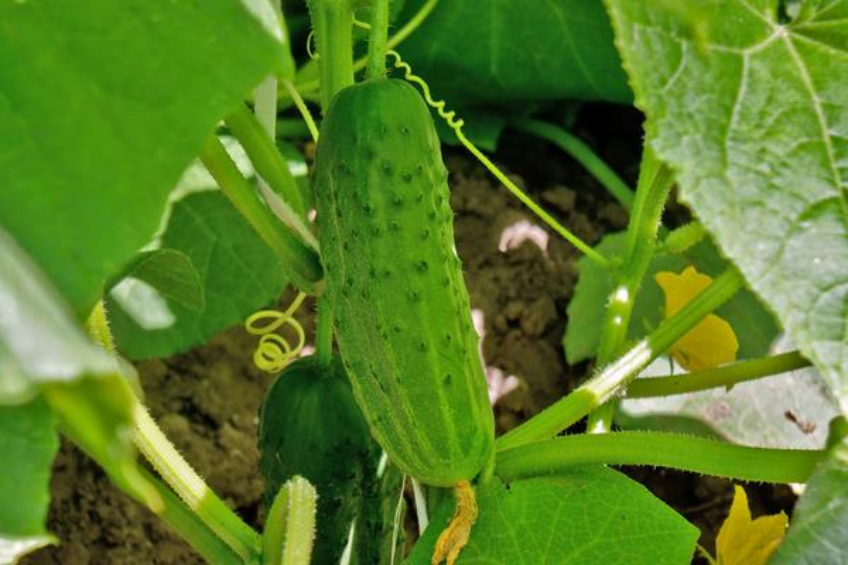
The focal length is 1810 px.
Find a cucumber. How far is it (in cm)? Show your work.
Pixel: (399, 283)
Edge pixels: (362, 82), (441, 483)
Apparent span = sqrt((441 - 362)^2 + (483 - 82)^2) = 409 px
True span ≈ 11.1 cm
Distance = focal length * true span / apparent span = 1810 * 11.1 / 409 = 49.1 cm
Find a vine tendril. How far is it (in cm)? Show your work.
Pixel: (491, 165)
Edge pixels: (386, 52), (601, 264)
Apparent span = sqrt((601 - 386)^2 + (264 - 52)^2) = 302 px
True span ≈ 10.0 cm
Distance = focal length * true span / apparent span = 1810 * 10.0 / 302 = 59.9 cm
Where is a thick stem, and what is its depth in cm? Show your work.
Pixel: (657, 455)
Edge pixels: (502, 452), (819, 461)
Apparent span = sqrt((819 - 502)^2 + (461 - 452)^2) = 317 px
True span ≈ 8.8 cm
Distance = focal length * true span / apparent span = 1810 * 8.8 / 317 = 50.2 cm
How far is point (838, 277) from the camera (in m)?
0.43
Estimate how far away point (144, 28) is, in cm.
39.7
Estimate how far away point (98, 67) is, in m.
0.39
